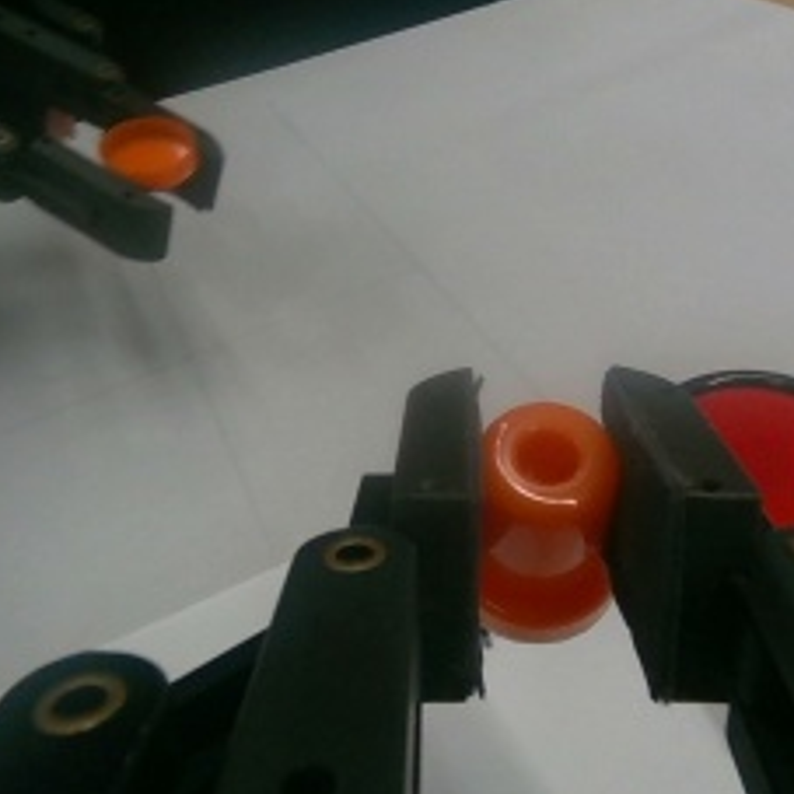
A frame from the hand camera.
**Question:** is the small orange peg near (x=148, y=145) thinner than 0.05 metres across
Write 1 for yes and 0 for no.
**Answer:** 1

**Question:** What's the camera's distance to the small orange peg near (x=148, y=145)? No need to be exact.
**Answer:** 22 centimetres

